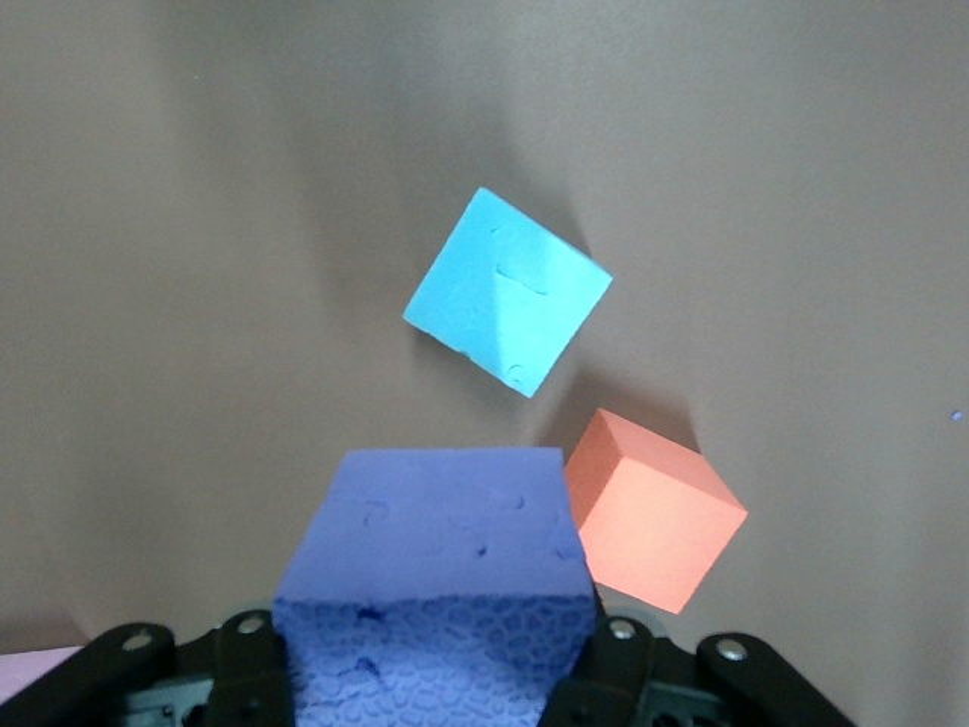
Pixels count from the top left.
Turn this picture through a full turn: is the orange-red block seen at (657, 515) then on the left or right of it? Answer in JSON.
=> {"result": "right"}
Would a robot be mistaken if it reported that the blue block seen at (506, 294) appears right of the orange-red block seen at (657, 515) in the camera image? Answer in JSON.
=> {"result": "yes"}
